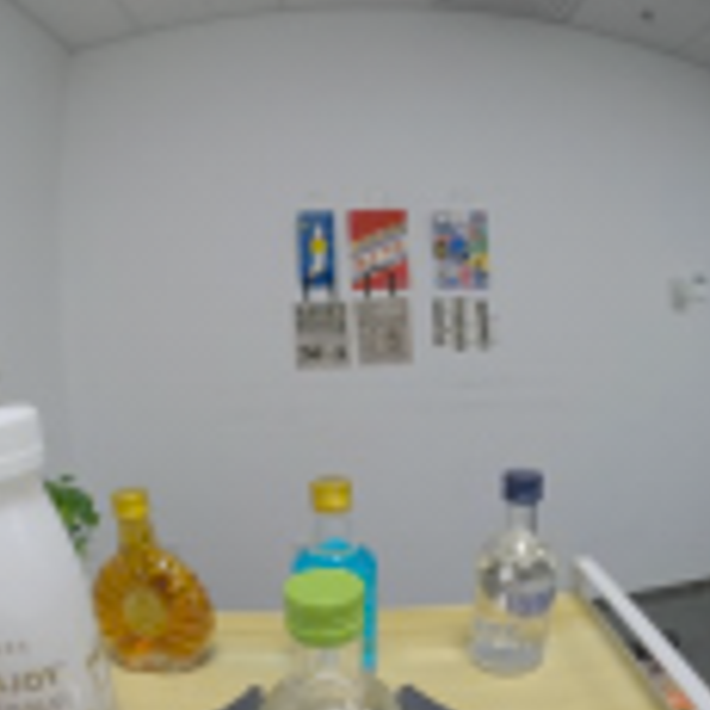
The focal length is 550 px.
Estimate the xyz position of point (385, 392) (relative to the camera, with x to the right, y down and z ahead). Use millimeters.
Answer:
(111, 130, 1925)

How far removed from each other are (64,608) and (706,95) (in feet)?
9.365

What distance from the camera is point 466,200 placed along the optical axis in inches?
74.78

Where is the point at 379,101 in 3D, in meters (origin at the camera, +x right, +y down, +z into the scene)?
(0.106, -0.961, 1.875)

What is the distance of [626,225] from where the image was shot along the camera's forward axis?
6.294ft

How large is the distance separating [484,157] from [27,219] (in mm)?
1670

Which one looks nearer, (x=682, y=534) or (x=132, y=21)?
(x=132, y=21)

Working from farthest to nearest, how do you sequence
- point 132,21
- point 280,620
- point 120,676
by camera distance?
point 132,21
point 280,620
point 120,676

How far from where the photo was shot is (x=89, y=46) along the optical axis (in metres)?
1.830

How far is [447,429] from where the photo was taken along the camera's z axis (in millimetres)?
1936

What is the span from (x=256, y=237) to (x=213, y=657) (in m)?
1.767

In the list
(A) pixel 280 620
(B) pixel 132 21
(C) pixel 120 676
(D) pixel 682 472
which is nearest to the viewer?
(C) pixel 120 676

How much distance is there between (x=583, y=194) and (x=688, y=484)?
4.238ft

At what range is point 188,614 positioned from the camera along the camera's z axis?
228mm

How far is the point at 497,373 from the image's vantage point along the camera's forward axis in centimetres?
193.2

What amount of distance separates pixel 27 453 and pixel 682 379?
2338mm

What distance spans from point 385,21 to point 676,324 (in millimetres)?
1666

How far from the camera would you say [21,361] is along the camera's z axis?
5.198 ft

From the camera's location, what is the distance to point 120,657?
223 millimetres

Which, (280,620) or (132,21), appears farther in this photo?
(132,21)

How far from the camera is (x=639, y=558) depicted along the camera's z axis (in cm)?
199.1

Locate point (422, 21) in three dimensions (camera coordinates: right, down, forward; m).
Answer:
(0.294, -1.364, 1.858)

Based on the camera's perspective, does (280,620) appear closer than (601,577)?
No
